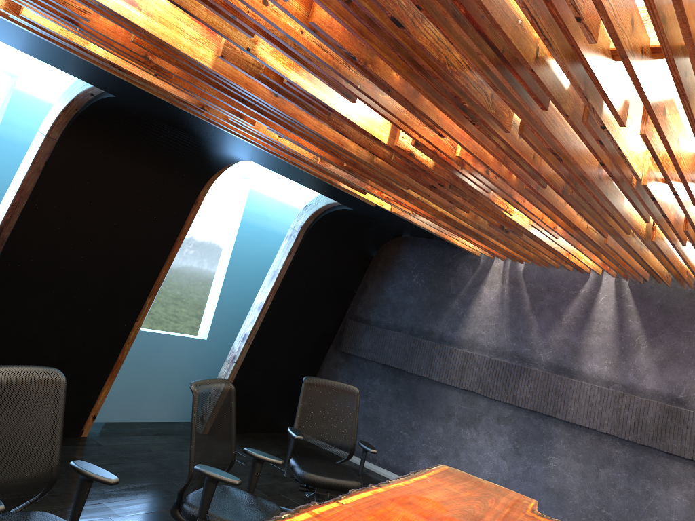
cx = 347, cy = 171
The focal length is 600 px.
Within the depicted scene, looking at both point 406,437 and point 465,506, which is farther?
point 406,437

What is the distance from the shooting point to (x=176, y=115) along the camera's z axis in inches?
189

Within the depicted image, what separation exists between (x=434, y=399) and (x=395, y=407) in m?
0.58

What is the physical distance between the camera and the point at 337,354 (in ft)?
27.8

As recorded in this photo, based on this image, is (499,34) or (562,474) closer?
(499,34)

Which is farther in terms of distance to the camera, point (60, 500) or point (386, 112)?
point (60, 500)

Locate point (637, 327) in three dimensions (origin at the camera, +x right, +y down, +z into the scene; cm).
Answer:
(311, 168, 639)

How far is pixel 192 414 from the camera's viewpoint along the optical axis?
363 cm

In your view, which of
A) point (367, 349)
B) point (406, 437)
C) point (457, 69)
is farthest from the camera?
point (367, 349)

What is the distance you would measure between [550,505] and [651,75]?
5710mm

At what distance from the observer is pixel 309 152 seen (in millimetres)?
4606

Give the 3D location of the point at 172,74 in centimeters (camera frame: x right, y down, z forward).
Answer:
(-101, -56, 344)

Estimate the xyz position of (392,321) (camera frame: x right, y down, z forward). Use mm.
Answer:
(617, 2060, 8135)

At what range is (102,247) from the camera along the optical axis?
558cm

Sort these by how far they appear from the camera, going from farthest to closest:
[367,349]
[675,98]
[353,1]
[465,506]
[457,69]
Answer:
[367,349]
[465,506]
[675,98]
[457,69]
[353,1]

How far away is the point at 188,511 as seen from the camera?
3472 mm

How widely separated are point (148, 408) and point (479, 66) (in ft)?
21.6

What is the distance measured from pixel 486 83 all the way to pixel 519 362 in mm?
5397

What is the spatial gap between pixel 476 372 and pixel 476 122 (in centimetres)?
510

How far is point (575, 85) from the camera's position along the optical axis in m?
2.29

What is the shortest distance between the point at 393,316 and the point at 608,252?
11.6ft

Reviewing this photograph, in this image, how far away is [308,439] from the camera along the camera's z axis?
5170mm

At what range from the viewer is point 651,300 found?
6.40 meters
